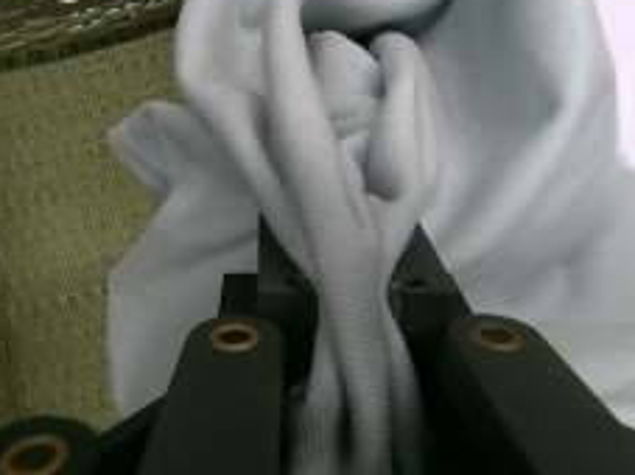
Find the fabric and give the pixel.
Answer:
[376, 194]

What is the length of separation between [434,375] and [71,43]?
421mm

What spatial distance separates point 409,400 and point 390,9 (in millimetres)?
101

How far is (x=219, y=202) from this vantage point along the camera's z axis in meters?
0.154

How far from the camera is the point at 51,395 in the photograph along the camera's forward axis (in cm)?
41.7

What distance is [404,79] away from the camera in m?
0.121

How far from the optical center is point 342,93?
12.6cm

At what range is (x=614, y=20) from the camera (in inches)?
18.46

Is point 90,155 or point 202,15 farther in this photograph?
point 90,155

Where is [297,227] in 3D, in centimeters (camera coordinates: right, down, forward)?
(-0.3, -0.2, 9.2)

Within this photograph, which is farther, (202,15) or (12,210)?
(12,210)

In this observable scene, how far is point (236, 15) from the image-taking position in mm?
131

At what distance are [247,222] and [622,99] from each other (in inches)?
16.29

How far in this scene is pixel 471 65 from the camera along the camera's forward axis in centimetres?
15.6

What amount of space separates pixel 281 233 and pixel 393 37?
72 millimetres

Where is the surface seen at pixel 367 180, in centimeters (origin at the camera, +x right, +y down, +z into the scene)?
(0.9, -1.0, 10.7)

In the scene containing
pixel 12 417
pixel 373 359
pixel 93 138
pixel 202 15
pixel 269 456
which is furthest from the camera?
pixel 93 138

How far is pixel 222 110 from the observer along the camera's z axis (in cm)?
10.5
